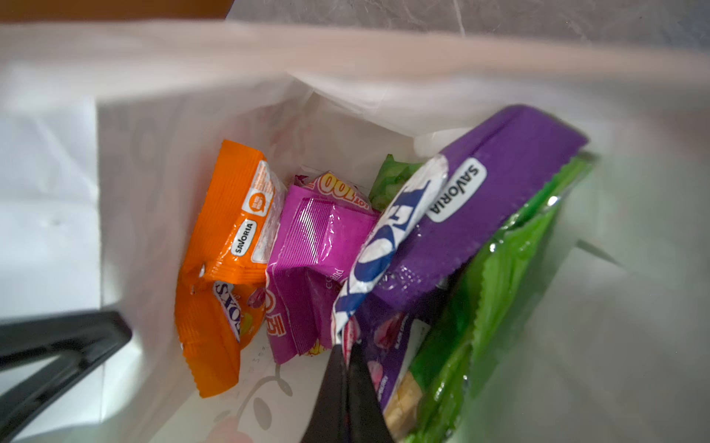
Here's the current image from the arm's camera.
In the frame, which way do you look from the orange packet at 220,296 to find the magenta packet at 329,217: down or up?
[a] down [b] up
b
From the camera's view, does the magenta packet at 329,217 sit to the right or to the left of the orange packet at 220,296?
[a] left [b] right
b
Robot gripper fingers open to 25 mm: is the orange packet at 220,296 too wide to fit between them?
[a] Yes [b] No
a
